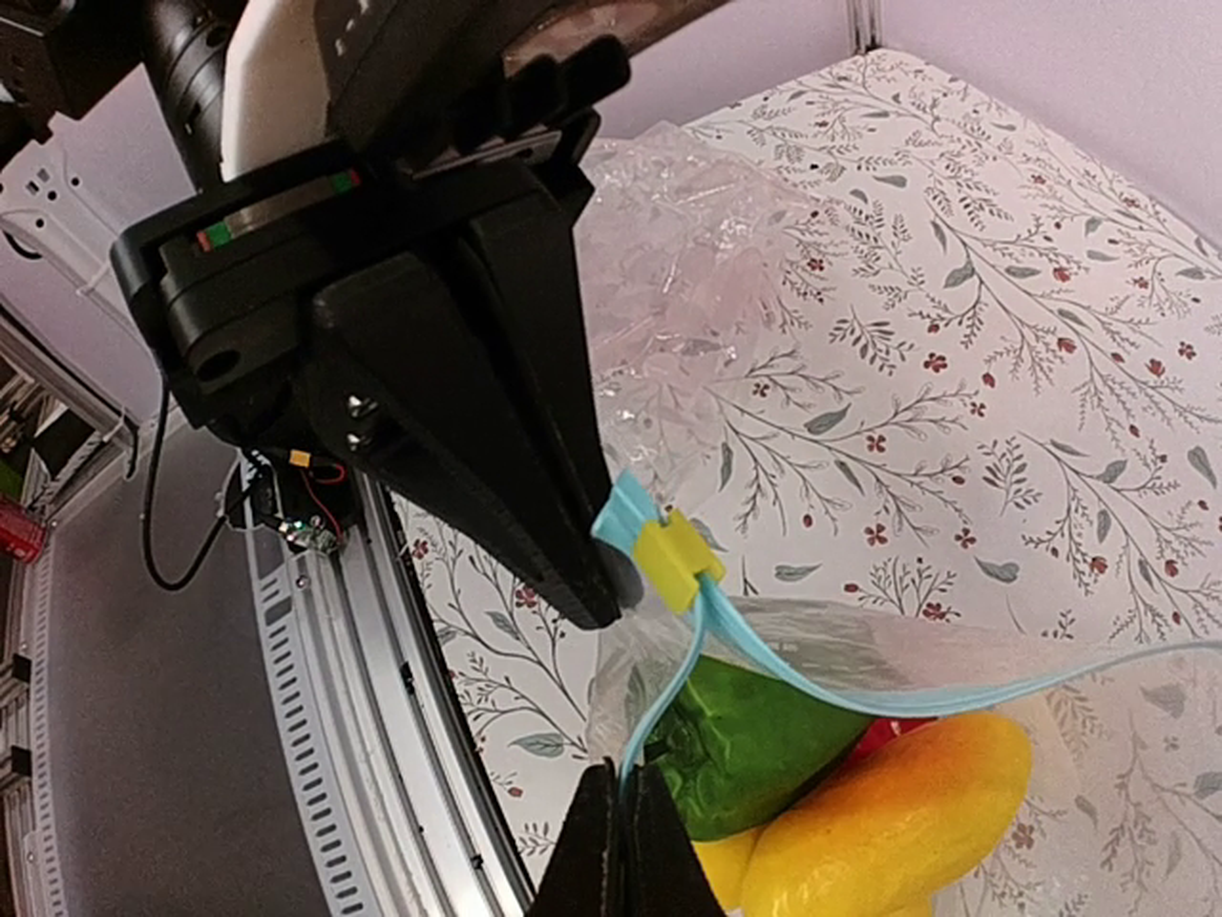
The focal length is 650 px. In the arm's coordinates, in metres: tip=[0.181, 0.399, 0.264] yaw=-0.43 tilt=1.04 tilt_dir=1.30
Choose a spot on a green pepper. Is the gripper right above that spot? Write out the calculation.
Green pepper: at (739, 744)
Spot straight below the gripper: (710, 806)
Error right in the image ≈ 0.011 m
Error up in the image ≈ 0.017 m
Image right, in the arm's axes = (cos(yaw), sin(yaw)) = (cos(-0.43), sin(-0.43)) = (0.909, -0.417)
Image up, in the arm's axes = (-sin(yaw), cos(yaw)) = (0.417, 0.909)
Move = error right · image right + error up · image up = 0.011 · (0.909, -0.417) + 0.017 · (0.417, 0.909) = (0.017, 0.011) m
Goal = tip + move = (0.181, 0.399) + (0.017, 0.011) = (0.198, 0.410) m
Length of the move = √(0.017² + 0.011²) = 0.02025 m
Lined up (within 0.02 m)? 0.02025 ≥ 0.02, so no
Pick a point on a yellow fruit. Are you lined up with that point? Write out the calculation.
Yellow fruit: at (905, 820)
Spot straight below the gripper: (710, 806)
Error right in the image ≈ 0.058 m
Error up in the image ≈ -0.012 m
Image right, in the arm's axes = (cos(yaw), sin(yaw)) = (cos(-0.43), sin(-0.43)) = (0.909, -0.417)
Image up, in the arm's axes = (-sin(yaw), cos(yaw)) = (0.417, 0.909)
Move = error right · image right + error up · image up = 0.058 · (0.909, -0.417) + (-0.012) · (0.417, 0.909) = (0.048, -0.035) m
Goal = tip + move = (0.181, 0.399) + (0.048, -0.035) = (0.229, 0.364) m
Length of the move = √(0.048² + (-0.035)²) = 0.059 m
Lined up (within 0.02 m)? 0.059 ≥ 0.02, so no
